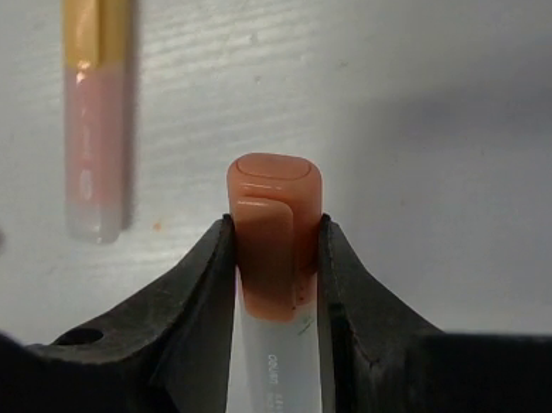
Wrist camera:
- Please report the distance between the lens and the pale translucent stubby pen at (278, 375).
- 172 mm, roughly.
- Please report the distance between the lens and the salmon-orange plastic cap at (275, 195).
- 129 mm, roughly.
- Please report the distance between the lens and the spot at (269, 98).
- 213 mm, roughly.
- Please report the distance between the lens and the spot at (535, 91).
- 191 mm, roughly.
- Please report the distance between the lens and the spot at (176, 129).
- 226 mm, roughly.
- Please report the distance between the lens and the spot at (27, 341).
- 281 mm, roughly.
